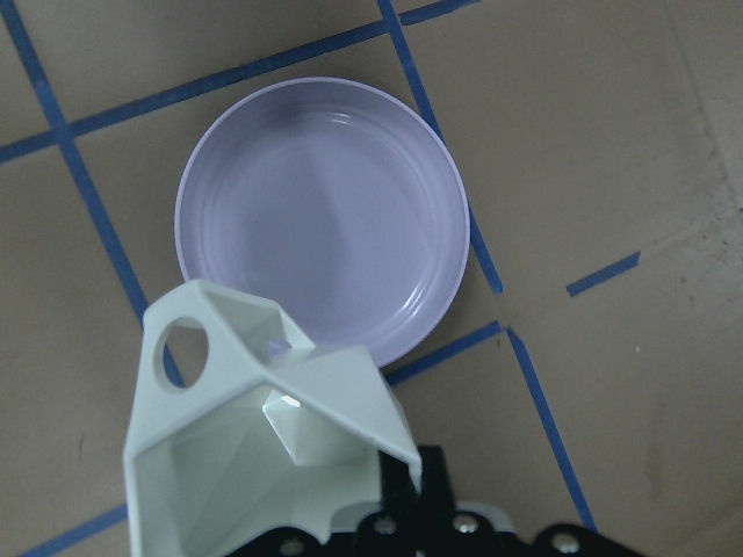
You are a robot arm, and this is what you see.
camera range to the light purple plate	379 millimetres.
